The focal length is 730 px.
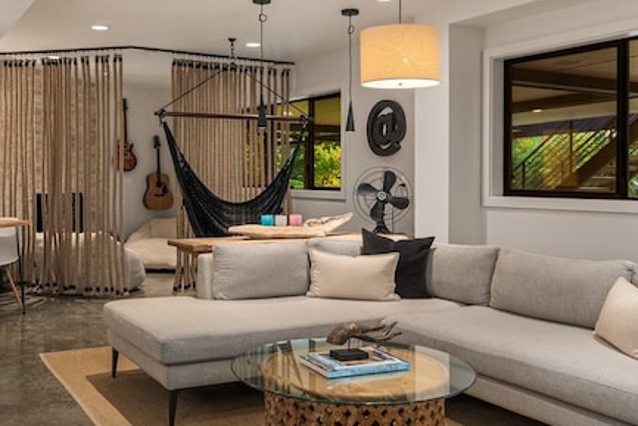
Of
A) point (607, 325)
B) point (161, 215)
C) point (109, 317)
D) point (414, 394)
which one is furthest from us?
point (161, 215)

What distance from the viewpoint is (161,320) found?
12.1ft

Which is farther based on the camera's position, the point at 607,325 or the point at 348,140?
the point at 348,140

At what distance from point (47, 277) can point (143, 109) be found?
3.25 meters

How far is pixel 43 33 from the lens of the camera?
6.32m

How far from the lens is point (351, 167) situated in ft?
24.7

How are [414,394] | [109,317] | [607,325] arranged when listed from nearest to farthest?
[414,394] → [607,325] → [109,317]

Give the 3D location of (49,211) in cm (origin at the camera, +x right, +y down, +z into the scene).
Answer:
(-263, -1, 698)

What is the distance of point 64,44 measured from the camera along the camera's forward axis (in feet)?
22.5

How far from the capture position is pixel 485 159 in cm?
590

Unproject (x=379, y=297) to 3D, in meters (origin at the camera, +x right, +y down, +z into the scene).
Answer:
(0.36, 0.50, 4.39)

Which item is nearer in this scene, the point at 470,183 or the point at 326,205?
the point at 470,183

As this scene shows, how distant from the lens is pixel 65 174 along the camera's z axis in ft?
22.9

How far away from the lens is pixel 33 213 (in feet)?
23.0

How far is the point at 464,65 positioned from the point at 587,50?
35.0 inches

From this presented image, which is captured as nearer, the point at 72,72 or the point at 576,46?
the point at 576,46

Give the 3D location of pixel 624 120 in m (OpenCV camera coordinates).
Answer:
(2.06, -0.63, 5.12)

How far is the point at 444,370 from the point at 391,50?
200 centimetres

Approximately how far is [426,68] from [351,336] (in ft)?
5.93

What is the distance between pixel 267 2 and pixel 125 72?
3007mm

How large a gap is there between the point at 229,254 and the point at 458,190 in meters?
2.25

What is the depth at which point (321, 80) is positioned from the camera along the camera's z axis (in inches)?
306

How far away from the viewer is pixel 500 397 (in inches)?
130
